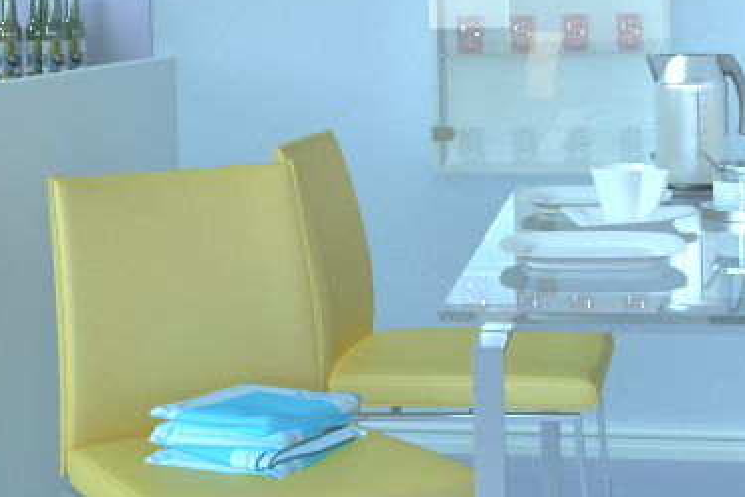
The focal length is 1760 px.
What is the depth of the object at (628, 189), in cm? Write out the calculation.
Opposite edges: (591, 176), (666, 176)
Physical size ≈ 10.4 cm
Apparent size = 666 − 591 = 75 px
Depth = focal length × physical size / apparent size = 1760 × 10.4 / 75 = 244.1 cm
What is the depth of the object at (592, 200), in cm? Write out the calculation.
Opposite edges: (523, 189), (652, 212)
Physical size ≈ 19.8 cm
Apparent size = √((652 − 523)² + (212 − 189)²) = 131 px
Depth = focal length × physical size / apparent size = 1760 × 19.8 / 131 = 266.0 cm
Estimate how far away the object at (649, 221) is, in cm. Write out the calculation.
Opposite edges: (566, 217), (697, 213)
Physical size ≈ 18.1 cm
Apparent size = √((697 − 566)² + (217 − 213)²) = 131 px
Depth = focal length × physical size / apparent size = 1760 × 18.1 / 131 = 243.2 cm
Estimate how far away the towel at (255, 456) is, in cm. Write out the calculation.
Opposite edges: (154, 443), (362, 436)
Physical size ≈ 25.1 cm
Apparent size = √((362 − 154)² + (443 − 436)²) = 208 px
Depth = focal length × physical size / apparent size = 1760 × 25.1 / 208 = 212.4 cm
